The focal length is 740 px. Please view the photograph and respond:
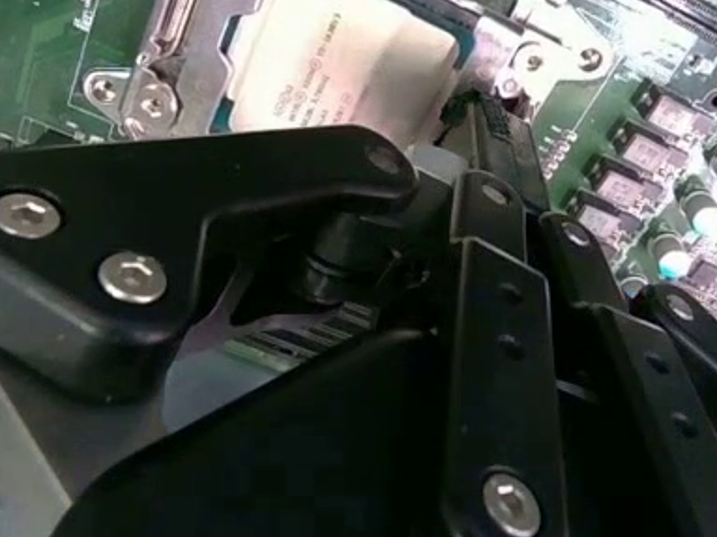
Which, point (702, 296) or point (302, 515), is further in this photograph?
point (702, 296)

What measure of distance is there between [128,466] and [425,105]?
0.11 metres

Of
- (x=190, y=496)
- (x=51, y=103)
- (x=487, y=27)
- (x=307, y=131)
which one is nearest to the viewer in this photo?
(x=190, y=496)

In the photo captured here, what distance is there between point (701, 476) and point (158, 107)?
0.14 metres

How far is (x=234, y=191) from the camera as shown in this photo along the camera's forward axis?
0.09 m

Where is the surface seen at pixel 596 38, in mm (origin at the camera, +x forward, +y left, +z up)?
(154, -52, 50)

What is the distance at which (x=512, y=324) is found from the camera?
0.292 ft

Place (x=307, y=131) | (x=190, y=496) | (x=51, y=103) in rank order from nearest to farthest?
1. (x=190, y=496)
2. (x=307, y=131)
3. (x=51, y=103)

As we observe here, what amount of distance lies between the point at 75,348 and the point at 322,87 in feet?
0.33

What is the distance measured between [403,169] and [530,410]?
0.05 meters

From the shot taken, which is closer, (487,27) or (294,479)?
(294,479)

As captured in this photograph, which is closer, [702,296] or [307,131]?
[307,131]

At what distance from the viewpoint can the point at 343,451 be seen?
0.07 metres

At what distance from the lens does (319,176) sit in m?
0.10

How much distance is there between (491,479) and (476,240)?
42mm

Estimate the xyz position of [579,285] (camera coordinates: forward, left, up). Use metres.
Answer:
(0.110, -0.033, -0.003)

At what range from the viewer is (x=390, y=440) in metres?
0.08

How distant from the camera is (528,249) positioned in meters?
0.12

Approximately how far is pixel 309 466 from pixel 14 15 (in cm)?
13.9

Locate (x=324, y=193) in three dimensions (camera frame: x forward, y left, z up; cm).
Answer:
(10.2, 0.4, 1.0)

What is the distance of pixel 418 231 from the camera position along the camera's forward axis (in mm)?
113

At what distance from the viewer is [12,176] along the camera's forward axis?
0.08 metres

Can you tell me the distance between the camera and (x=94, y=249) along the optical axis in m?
0.08
